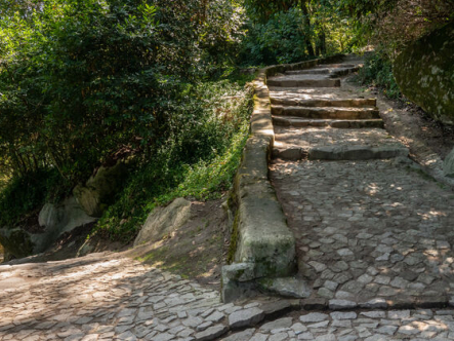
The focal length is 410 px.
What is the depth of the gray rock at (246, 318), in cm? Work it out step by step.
Endpoints: (228, 323), (264, 313)
Actual size ≈ 28.0 cm
Size in the image = √((264 − 228)² + (323 − 313)²) = 37 px
Depth = focal length × actual size / size in the image = 410 × 28.0 / 37 = 310.3 cm
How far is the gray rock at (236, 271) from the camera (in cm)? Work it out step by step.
Endpoints: (221, 272), (253, 272)
Actual size ≈ 27.0 cm
Size in the image = 253 − 221 = 32 px
Depth = focal length × actual size / size in the image = 410 × 27.0 / 32 = 345.9 cm
